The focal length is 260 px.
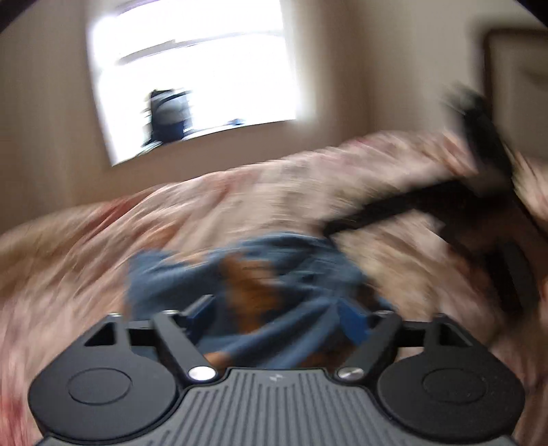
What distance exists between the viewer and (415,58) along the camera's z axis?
0.991m

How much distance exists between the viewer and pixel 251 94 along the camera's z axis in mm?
2112

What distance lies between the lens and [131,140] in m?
1.640

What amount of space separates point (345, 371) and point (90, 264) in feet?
1.364

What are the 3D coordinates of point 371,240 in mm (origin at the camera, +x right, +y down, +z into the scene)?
(115, 4, 295)

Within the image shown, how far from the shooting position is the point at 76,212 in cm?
46.9

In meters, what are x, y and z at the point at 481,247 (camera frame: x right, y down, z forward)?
(0.156, 0.007, 0.148)

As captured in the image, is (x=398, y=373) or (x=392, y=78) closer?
(x=398, y=373)

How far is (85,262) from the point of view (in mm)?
332

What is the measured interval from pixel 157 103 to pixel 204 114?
27.96 inches

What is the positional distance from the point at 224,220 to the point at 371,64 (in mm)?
1695

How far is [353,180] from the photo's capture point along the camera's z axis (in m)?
0.424

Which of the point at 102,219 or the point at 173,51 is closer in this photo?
the point at 102,219

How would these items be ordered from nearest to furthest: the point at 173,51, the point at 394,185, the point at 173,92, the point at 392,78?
the point at 394,185, the point at 392,78, the point at 173,92, the point at 173,51

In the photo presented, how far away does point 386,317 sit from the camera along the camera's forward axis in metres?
0.090

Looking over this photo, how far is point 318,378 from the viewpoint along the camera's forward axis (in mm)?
57

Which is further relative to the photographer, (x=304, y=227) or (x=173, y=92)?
(x=173, y=92)

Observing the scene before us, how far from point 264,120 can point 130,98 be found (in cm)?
135.0

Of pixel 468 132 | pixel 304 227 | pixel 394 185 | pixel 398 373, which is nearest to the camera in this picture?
pixel 398 373

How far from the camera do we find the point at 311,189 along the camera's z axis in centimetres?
42.8

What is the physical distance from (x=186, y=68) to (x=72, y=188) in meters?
1.447

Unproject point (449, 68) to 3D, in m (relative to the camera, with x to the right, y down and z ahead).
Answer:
(0.843, -0.824, 0.813)

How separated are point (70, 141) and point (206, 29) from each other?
1.580 metres
